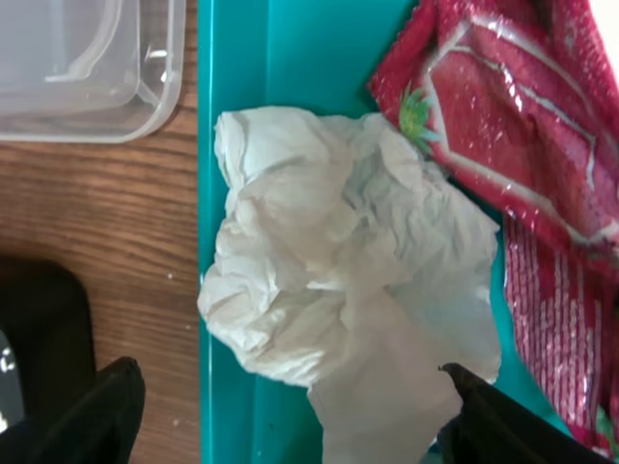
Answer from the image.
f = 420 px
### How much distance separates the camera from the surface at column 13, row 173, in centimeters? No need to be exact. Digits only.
16

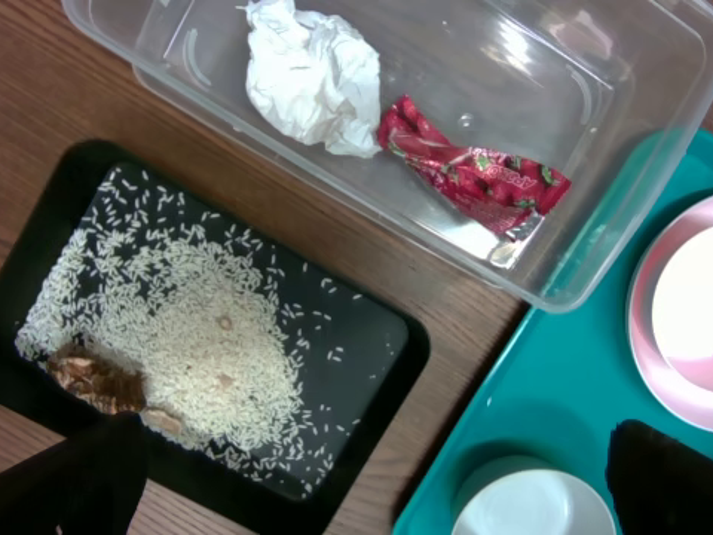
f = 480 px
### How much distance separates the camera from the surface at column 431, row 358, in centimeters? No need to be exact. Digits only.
37

